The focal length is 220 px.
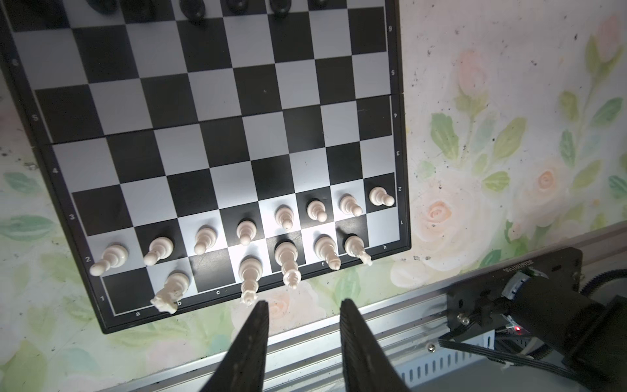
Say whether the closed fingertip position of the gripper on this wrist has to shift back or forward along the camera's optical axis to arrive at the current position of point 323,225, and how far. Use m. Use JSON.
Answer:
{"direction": "forward", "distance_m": 0.106}

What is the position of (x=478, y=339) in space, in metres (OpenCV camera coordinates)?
(0.225, 0.183, 0.286)

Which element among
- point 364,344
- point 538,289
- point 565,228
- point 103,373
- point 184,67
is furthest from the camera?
point 565,228

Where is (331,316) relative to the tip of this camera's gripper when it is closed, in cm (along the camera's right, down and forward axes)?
(2.9, 7.8, 14.5)

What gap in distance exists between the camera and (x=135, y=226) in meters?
0.169

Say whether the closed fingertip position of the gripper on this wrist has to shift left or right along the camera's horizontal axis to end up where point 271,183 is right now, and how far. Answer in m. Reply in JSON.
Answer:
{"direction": "left", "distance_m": 0.028}

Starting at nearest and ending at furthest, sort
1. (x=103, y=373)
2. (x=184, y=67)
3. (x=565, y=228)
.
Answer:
(x=184, y=67) < (x=103, y=373) < (x=565, y=228)

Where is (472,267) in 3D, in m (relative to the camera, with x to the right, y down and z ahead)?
(0.204, 0.089, 0.268)

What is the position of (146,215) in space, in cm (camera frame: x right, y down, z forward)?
(-12.2, 1.9, 16.9)

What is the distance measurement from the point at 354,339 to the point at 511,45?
31.1 centimetres

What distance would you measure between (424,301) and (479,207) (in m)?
0.122

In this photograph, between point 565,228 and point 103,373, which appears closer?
point 103,373

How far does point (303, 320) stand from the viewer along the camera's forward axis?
0.765 feet

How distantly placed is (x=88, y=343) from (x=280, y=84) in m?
0.266

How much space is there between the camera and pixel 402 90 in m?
0.196

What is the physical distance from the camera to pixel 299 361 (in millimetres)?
243

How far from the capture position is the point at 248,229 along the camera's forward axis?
6.98 inches

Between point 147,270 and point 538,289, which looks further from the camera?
point 538,289

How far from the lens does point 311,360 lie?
0.246 m

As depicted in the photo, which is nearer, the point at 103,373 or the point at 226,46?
the point at 226,46

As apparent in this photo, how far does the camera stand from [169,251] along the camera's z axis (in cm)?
17.2

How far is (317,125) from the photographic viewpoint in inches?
7.25

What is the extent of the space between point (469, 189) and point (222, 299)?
0.911 feet

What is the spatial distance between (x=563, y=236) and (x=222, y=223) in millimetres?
424

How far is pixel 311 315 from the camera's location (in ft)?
0.768

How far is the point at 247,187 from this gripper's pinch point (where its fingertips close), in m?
0.112

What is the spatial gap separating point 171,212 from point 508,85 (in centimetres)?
35.0
